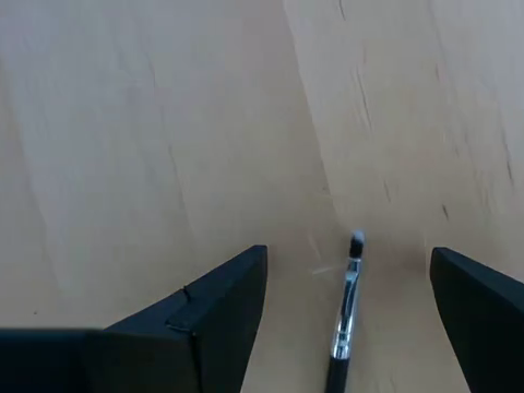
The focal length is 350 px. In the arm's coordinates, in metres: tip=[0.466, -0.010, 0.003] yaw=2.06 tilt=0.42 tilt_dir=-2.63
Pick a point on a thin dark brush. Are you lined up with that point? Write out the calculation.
Thin dark brush: at (343, 321)
Where the gripper would land: (347, 260)
Offset right in the image: about -0.001 m
Offset up in the image: about -0.019 m
Image right, in the arm's axes = (cos(yaw), sin(yaw)) = (cos(2.06), sin(2.06)) = (-0.470, 0.883)
Image up, in the arm's axes = (-sin(yaw), cos(yaw)) = (-0.883, -0.470)
Move = offset right * image right + offset up * image up = -0.001 * (-0.470, 0.883) + (-0.019) * (-0.883, -0.470) = (0.017, 0.008) m
Target = tip + move = (0.466, -0.010) + (0.017, 0.008) = (0.483, -0.002) m
Distance to move = sqrt(0.017^2 + 0.008^2) = 0.019 m
Lined up (within 0.02 m)? 0.019 < 0.02, so yes
